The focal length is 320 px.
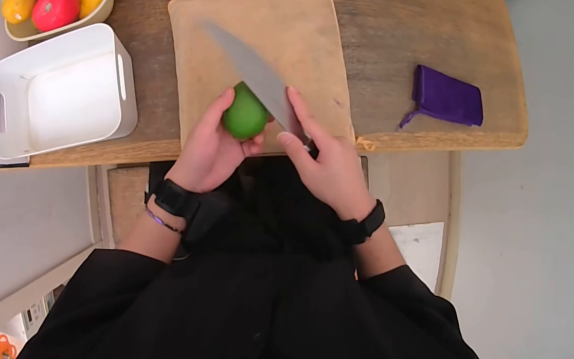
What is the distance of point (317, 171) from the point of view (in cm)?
36.6

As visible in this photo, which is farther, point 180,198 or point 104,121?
point 104,121

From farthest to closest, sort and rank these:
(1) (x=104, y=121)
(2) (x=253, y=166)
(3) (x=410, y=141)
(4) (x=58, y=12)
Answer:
(2) (x=253, y=166)
(3) (x=410, y=141)
(1) (x=104, y=121)
(4) (x=58, y=12)

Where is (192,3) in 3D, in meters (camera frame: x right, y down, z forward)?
(-0.140, -0.286, 0.436)

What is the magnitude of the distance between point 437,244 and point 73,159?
158.3 cm

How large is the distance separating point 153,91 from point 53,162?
227mm

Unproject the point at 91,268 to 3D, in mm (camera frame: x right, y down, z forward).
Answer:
(-236, 114, 324)

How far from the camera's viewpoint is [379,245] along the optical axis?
37.6 cm

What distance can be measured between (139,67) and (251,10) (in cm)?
20.6

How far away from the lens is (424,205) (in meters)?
1.413

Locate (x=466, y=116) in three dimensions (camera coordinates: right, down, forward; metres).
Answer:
(0.340, -0.111, 0.510)

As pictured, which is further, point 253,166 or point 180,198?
point 253,166

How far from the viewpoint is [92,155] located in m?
0.455

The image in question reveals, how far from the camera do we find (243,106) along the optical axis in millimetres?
350

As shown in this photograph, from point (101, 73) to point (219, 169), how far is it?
299 mm

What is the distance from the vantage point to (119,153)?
459 mm

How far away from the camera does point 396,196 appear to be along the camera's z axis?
1372mm

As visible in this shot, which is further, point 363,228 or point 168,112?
point 168,112

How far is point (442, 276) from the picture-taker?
4.918 feet

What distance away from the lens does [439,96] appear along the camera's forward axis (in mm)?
510

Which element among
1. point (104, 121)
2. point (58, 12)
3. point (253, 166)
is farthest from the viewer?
point (253, 166)

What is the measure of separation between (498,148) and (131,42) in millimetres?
750

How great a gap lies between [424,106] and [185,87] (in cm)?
39.9
